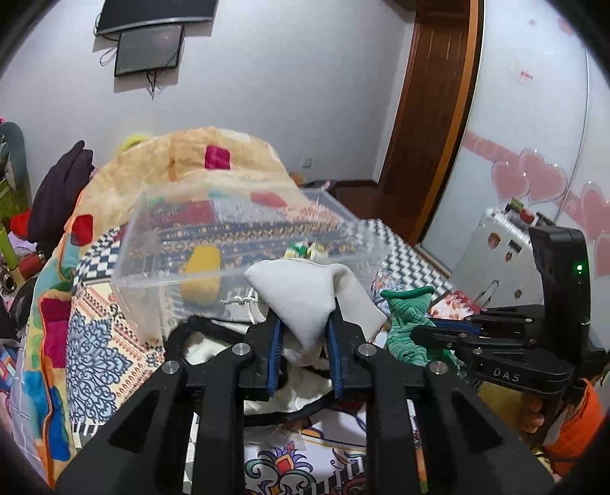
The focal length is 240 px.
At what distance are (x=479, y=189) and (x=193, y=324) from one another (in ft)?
4.274

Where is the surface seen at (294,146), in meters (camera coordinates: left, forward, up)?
(0.081, 1.690, 0.766)

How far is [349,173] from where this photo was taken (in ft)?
7.021

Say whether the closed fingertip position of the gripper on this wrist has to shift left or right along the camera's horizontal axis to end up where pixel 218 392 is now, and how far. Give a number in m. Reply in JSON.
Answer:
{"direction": "left", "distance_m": 0.025}

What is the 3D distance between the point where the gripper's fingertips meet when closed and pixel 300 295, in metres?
0.035

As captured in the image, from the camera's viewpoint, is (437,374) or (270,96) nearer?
(437,374)

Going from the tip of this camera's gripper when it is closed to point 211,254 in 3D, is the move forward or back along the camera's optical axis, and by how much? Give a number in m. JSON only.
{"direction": "forward", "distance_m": 0.099}

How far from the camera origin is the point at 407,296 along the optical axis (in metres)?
0.208

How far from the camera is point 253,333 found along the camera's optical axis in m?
0.090

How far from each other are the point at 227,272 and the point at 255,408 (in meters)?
0.095

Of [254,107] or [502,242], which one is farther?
[254,107]

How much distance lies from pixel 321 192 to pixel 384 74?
207.5cm

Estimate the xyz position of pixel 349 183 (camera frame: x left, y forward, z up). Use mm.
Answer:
(-428, 2224, 612)

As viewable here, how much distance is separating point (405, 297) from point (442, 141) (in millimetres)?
1913

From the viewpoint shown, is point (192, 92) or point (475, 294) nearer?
point (475, 294)

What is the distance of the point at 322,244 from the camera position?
349 millimetres

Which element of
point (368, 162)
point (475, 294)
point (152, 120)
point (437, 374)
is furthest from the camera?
point (368, 162)

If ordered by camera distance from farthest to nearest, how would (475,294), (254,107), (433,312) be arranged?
(254,107) → (475,294) → (433,312)

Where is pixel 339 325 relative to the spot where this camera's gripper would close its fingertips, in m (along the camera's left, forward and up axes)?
(-0.014, -0.038, 0.002)

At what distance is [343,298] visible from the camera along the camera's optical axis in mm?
124

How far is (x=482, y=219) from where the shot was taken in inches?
24.36

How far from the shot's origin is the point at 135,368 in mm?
138

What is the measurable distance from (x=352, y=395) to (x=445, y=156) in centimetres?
132.3

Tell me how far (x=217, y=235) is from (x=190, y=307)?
16.8 centimetres

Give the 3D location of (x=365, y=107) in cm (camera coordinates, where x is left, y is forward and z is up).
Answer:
(-53.2, 176.4, 122.3)

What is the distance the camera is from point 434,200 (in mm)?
1168

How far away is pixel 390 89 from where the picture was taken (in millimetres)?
1754
